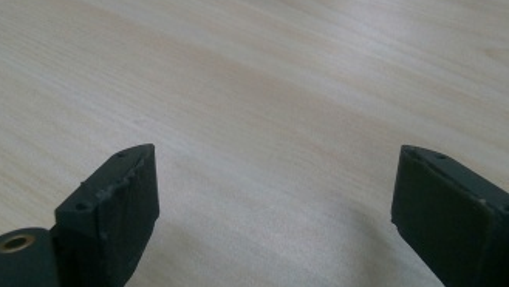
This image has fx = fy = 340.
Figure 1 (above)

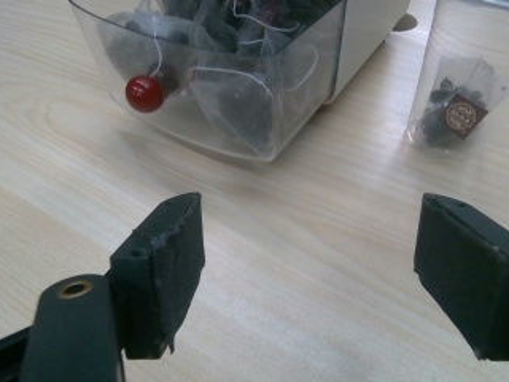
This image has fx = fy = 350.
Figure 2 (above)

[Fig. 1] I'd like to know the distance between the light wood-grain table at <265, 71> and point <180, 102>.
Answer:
4 cm
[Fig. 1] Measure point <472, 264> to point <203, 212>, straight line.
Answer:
8 cm
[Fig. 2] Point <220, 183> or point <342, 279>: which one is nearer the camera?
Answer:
Point <342, 279>
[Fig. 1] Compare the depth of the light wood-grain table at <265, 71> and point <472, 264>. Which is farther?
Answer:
The light wood-grain table at <265, 71>
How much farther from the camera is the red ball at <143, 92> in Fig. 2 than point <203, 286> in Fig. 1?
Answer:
6 cm
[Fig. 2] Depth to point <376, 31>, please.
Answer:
24 cm
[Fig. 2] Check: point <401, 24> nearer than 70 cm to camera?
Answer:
Yes
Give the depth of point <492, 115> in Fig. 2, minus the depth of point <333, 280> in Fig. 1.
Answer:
7 cm
